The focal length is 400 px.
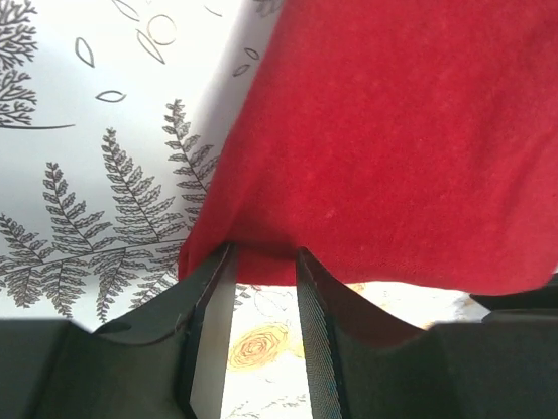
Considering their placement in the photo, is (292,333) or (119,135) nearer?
(119,135)

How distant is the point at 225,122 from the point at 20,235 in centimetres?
6.8

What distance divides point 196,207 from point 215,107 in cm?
3.6

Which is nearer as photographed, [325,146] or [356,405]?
[356,405]

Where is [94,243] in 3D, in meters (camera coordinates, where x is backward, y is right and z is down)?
(-0.124, -0.059, 0.011)

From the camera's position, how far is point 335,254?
17.0 centimetres

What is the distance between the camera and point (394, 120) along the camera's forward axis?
0.464 feet

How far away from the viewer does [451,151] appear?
16.0cm

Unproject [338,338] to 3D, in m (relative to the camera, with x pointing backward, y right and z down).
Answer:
(-0.064, 0.010, 0.021)

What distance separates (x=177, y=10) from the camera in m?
0.10

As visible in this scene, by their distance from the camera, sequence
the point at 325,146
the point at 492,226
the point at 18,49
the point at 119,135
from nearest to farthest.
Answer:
the point at 18,49 < the point at 119,135 < the point at 325,146 < the point at 492,226

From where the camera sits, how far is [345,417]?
0.06 m

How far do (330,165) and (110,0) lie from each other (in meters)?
0.08

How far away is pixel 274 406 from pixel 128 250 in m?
0.17

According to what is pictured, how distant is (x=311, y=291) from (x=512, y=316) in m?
0.23

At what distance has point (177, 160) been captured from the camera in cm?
12.0

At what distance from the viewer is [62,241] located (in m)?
0.12

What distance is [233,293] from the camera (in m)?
0.14

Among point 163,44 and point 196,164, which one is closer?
point 163,44

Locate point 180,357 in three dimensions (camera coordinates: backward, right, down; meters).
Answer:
(-0.062, -0.016, 0.023)

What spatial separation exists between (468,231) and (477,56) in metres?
0.09

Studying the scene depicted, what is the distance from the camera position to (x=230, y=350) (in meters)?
0.19

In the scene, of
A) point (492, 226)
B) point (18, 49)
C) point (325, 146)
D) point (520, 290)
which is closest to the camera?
point (18, 49)
